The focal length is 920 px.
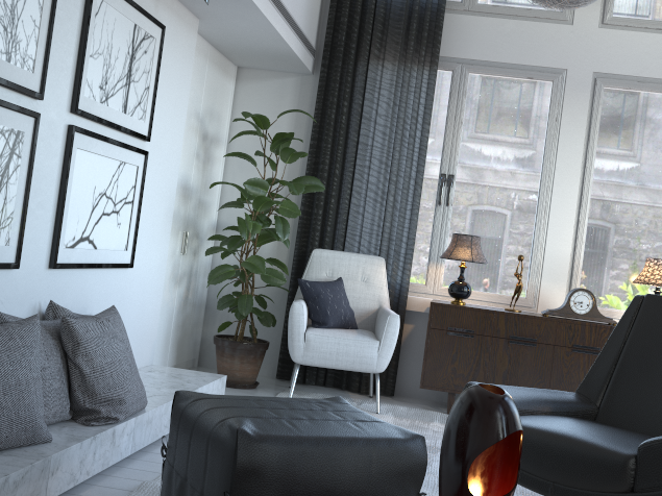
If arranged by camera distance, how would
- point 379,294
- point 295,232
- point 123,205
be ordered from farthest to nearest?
1. point 295,232
2. point 379,294
3. point 123,205

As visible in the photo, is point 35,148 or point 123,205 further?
point 123,205

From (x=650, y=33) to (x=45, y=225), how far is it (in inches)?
150

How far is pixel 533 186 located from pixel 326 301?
1.50m

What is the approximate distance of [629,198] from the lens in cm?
546

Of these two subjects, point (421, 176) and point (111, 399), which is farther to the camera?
point (421, 176)

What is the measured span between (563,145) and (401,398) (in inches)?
70.9

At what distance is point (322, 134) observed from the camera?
562 centimetres

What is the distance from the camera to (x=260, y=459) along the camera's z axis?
2.26m

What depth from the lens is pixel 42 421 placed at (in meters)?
2.78

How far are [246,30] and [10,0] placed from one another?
6.66ft

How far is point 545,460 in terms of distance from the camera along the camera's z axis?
9.27ft

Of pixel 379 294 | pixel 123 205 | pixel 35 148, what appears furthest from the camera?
pixel 379 294

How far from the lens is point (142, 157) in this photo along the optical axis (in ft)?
13.4

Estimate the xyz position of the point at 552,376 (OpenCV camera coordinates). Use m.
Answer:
(1.20, 0.70, 5.00)

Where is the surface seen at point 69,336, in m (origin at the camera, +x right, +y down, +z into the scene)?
(-0.87, 0.29, 3.11)

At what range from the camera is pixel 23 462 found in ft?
8.39

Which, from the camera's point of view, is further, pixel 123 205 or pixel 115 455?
pixel 123 205

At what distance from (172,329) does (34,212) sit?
83.0 inches

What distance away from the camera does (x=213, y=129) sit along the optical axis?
5478mm

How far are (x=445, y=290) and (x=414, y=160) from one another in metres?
0.80

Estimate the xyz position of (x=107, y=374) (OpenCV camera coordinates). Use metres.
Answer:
(-0.76, 0.43, 3.18)

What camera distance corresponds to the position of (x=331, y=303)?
506 cm
